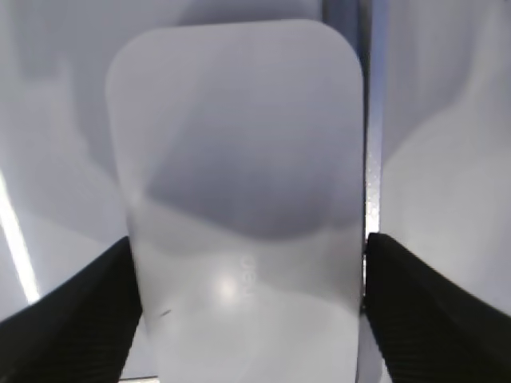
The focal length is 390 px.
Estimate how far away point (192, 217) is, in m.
0.101
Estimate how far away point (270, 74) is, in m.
0.093
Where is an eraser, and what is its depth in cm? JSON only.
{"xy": [240, 200], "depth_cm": 10.1}
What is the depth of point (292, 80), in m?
0.093
